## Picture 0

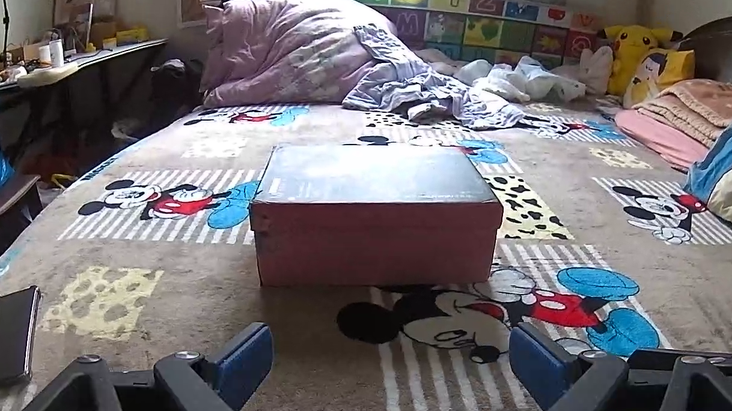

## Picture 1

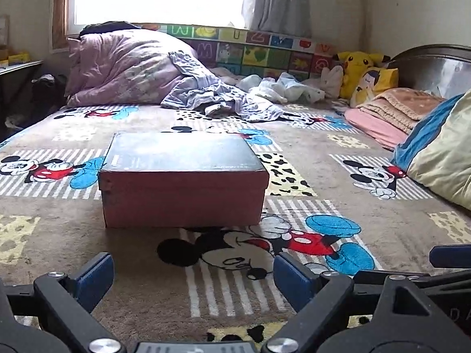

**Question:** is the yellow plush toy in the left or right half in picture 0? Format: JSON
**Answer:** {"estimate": "right"}

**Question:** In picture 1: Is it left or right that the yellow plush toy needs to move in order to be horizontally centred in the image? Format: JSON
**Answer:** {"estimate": "left"}

